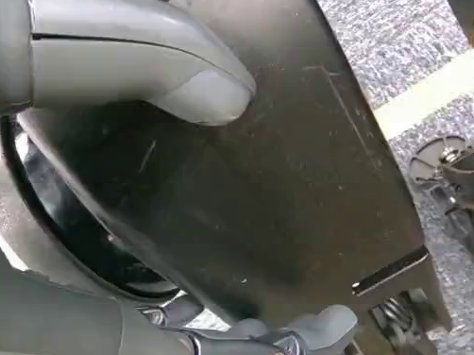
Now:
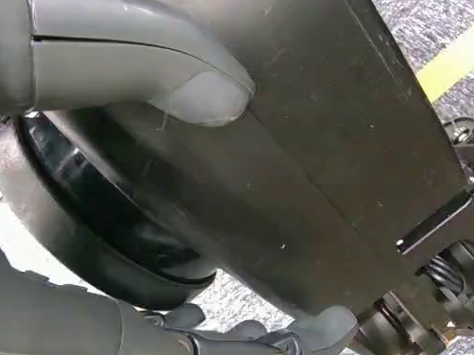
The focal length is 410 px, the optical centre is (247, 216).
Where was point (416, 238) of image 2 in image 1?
[371, 283]
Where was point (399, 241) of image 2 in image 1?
[355, 284]
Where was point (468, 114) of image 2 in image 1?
[461, 133]
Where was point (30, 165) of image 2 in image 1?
[14, 182]
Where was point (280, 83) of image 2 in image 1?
[258, 144]
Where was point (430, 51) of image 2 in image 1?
[434, 63]
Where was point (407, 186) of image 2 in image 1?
[367, 240]
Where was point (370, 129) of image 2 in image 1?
[338, 190]
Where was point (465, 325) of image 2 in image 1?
out of view
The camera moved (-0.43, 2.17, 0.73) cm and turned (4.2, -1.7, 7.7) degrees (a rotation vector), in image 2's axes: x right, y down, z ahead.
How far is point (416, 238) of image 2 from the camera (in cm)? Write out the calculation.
Match in image 1: (371, 283)
Lens distortion: small
With the camera's turn undone = (371, 283) rotated by (-4.2, 1.7, -7.7) degrees = (396, 296)
Parallax in y = 296 - 238 = 58 px
Pixels from centre = 296 - 216 = 80 px
Depth = (focal length * move down - pixels from centre * move ahead) / parallax = (410 * 2.17 - 80 * 0.73) / 58 = (889.7 - 58.4) / 58 = 831.3 / 58 = 14.3 cm
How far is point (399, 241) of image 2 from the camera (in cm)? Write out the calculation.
Match in image 1: (355, 284)
Lens distortion: small
With the camera's turn undone = (355, 284) rotated by (-4.2, 1.7, -7.7) degrees = (380, 300)
Parallax in y = 300 - 241 = 59 px
Pixels from centre = 300 - 216 = 84 px
Depth = (focal length * move down - pixels from centre * move ahead) / parallax = (410 * 2.17 - 84 * 0.73) / 59 = (889.7 - 61.32) / 59 = 828.38 / 59 = 14.0 cm
